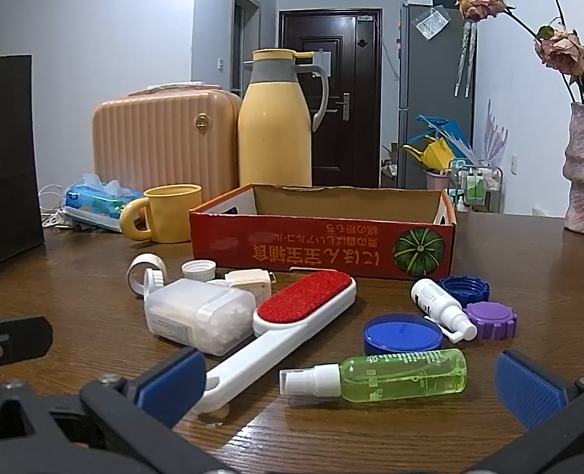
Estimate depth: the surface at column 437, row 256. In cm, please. 48 cm
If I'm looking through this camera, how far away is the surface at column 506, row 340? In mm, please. 356 mm
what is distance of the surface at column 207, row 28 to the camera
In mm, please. 3044 mm
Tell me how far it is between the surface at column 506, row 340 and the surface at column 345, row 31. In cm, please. 486 cm
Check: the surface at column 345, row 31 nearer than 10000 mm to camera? yep
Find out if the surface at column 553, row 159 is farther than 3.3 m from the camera nope
